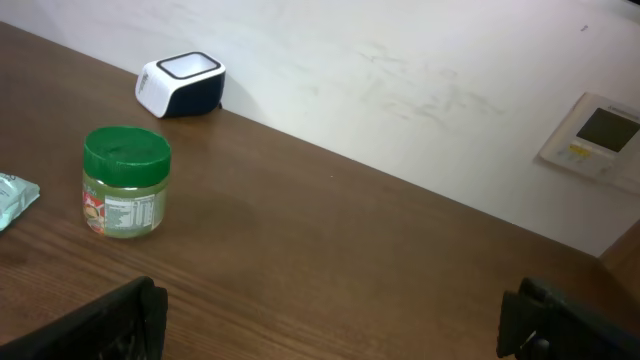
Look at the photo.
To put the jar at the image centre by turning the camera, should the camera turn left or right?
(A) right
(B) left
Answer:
(B) left
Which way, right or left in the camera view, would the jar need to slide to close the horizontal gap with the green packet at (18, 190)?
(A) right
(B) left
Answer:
(B) left
